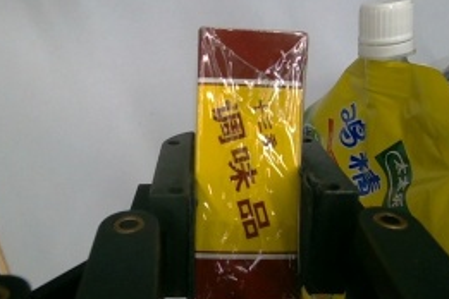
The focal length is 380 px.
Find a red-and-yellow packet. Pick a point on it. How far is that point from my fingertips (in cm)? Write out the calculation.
Where the fingertips would meet: at (233, 157), depth ~ 11.2 cm
Red-and-yellow packet: at (248, 140), depth ~ 8.5 cm
Forward = object depth - fingertip depth = 8.5 - 11.2 = -2.7 cm
Right of the fingertips ~ 0.1 cm
Down from the fingertips ~ -0.6 cm
Distance = sqrt(forward**2 + right**2 + down**2) = sqrt((-2.7)**2 + 0.1**2 + (-0.6)**2) = 2.8 cm
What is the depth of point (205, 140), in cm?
8.5
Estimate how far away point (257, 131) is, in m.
0.085
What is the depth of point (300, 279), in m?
0.083
